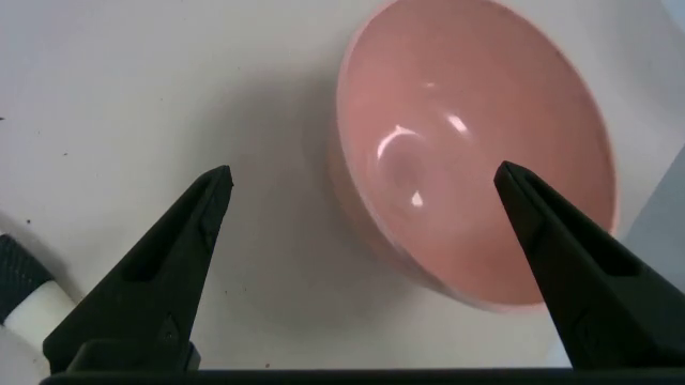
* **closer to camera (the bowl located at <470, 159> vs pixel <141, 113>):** Pixel <141, 113>
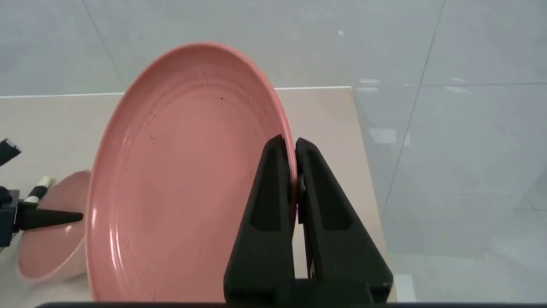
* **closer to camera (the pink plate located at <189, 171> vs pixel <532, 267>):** The pink plate located at <189, 171>
